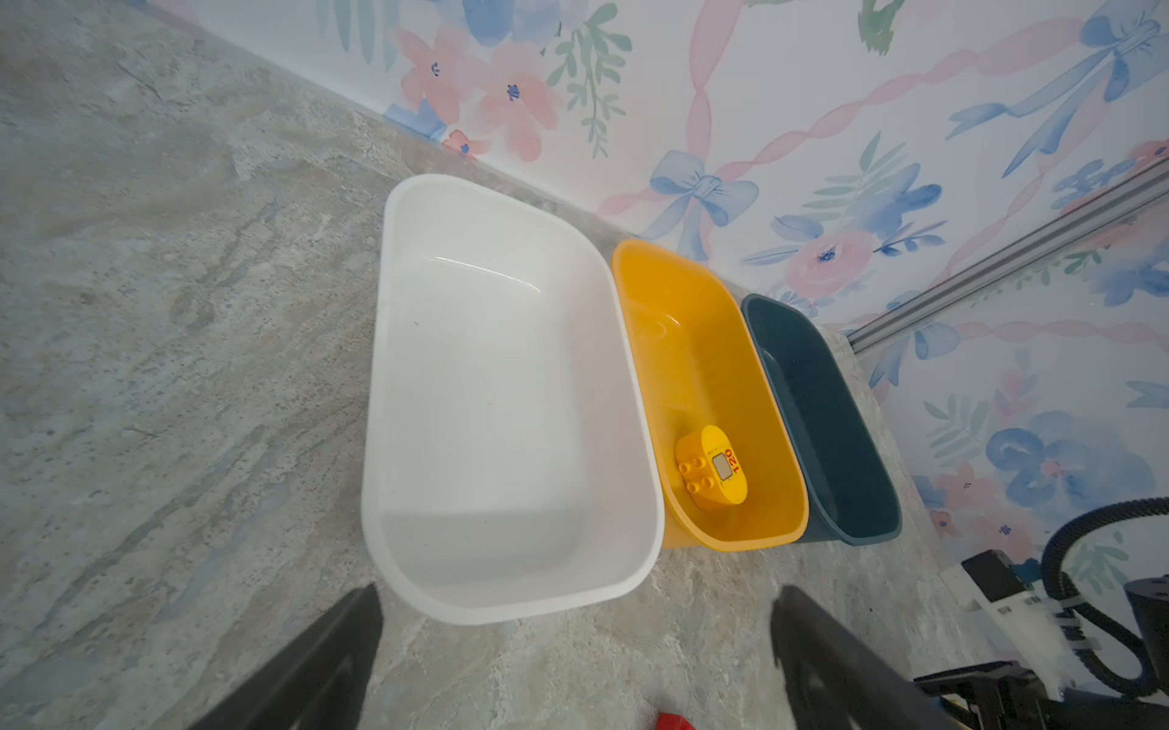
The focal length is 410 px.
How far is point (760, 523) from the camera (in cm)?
33.7
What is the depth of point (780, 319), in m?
0.49
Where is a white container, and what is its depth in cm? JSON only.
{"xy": [513, 515], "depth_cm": 25.8}
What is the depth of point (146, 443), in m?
0.18
